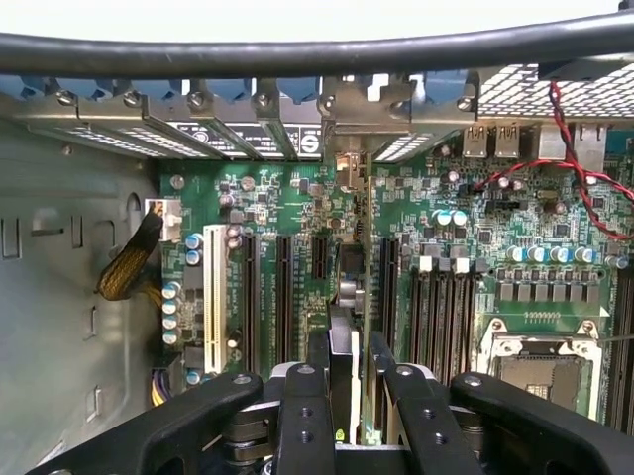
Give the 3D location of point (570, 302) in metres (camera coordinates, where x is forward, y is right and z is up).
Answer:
(0.233, 0.153, -0.037)

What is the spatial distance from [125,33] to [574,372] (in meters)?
0.279

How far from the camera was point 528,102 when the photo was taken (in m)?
0.166

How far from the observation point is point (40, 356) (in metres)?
0.146

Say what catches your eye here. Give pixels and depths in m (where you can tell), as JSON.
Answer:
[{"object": "gpu", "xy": [349, 297]}, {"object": "CPU socket", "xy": [535, 371], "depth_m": 0.235}]

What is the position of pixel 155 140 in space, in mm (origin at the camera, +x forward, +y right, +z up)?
(161, -67, 42)

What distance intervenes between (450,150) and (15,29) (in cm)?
19.9

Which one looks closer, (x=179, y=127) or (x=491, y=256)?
(x=179, y=127)

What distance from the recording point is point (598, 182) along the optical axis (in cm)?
22.8

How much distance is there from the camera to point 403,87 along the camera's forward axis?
0.115 metres

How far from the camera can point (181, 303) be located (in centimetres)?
23.5

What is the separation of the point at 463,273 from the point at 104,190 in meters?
0.193

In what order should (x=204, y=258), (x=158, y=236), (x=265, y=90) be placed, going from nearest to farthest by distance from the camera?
(x=265, y=90) < (x=158, y=236) < (x=204, y=258)

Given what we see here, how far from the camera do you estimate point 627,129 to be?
8.29 inches

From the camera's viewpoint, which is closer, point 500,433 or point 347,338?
point 500,433

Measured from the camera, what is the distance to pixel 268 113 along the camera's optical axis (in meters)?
0.121

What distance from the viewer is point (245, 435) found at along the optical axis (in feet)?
0.320
